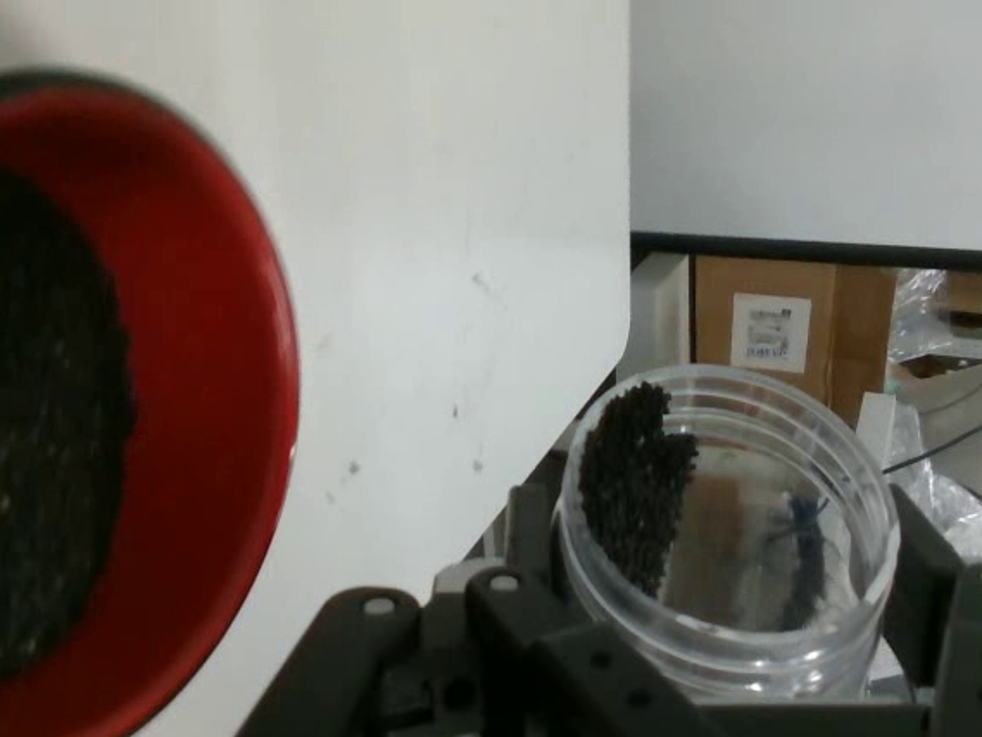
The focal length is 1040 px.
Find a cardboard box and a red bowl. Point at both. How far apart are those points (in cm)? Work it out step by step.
Cardboard box: at (786, 327), depth ≈ 134.1 cm
Red bowl: at (223, 430), depth ≈ 30.3 cm
Gap in the image plane ≈ 42.6 cm
Depth gap = 134.1 - 30.3 = 103.8 cm
Total distance = √(gap in the image plane² + depth gap²) = √(42.6² + 103.8²) = 112.2 cm
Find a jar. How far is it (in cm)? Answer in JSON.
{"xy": [725, 520], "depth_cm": 21.6}
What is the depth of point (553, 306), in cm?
66.0
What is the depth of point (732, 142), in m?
1.115
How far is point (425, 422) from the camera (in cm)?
51.4
